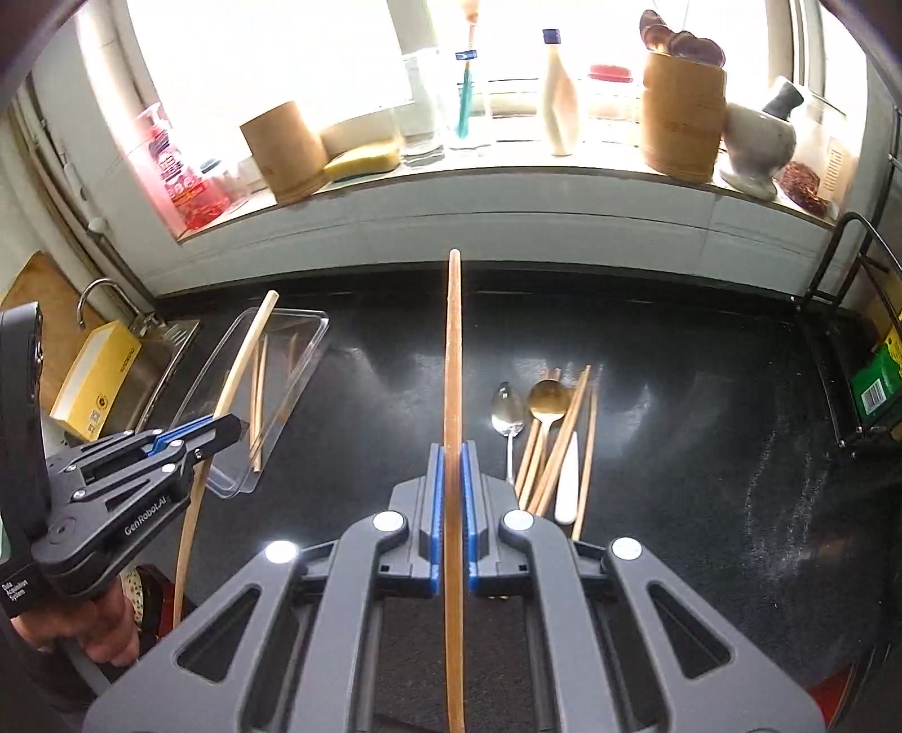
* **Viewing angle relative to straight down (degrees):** 37
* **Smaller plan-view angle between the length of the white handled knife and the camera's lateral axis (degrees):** 82
